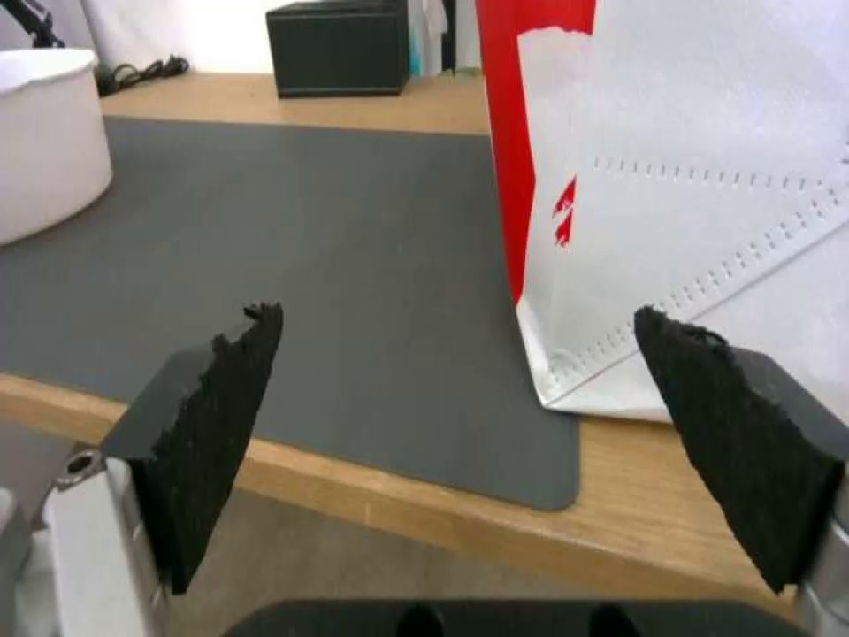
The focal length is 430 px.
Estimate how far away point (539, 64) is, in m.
0.181
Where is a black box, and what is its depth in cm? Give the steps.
Position in the image: (334, 47)
Edge pixels: (270, 49), (408, 46)
Size in the image = √((408 - 270)² + (49 - 46)²) = 138 px
Real size ≈ 21.5 cm
Distance from the camera = focal length · real size / size in the image = 430 · 21.5 / 138 = 67.0 cm
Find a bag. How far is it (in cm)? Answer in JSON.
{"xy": [670, 135], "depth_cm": 16.3}
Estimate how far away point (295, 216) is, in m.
0.404
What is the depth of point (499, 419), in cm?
23.1
